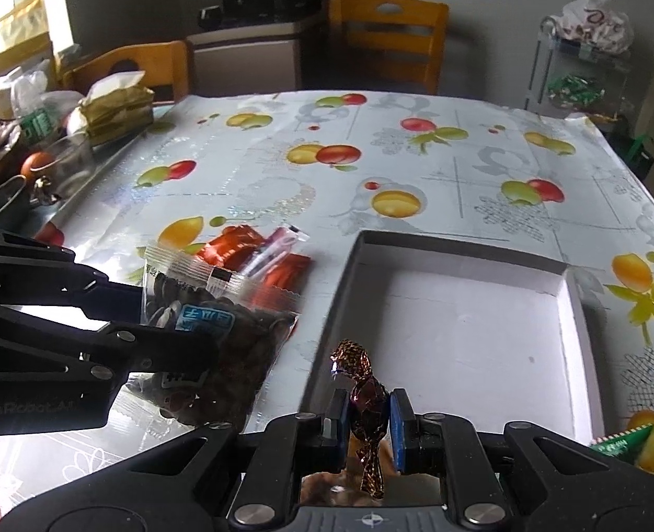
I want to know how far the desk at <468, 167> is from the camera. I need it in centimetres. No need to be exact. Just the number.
49
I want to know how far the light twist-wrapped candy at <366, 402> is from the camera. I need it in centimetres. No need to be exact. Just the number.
14
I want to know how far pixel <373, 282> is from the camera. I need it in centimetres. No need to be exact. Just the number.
34
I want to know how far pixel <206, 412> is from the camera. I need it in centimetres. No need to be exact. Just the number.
16
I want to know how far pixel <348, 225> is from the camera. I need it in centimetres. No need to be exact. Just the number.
41
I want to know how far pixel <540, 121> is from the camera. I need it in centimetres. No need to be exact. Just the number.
61
